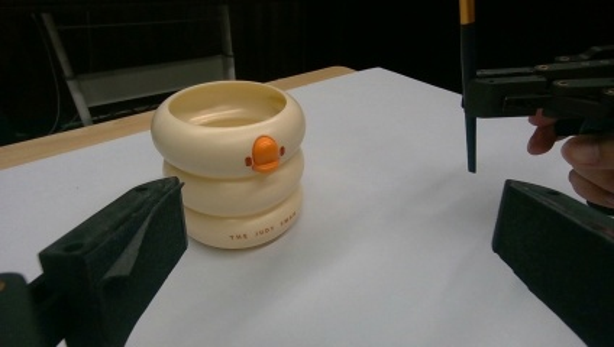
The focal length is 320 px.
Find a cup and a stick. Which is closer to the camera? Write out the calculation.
Cup: at (230, 166), depth ≈ 18.5 cm
Stick: at (471, 139), depth ≈ 21.6 cm
Compare the depths: 18.5 < 21.6
Answer: cup
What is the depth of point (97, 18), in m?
1.35
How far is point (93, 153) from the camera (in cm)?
33.5
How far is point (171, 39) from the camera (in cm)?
157.8
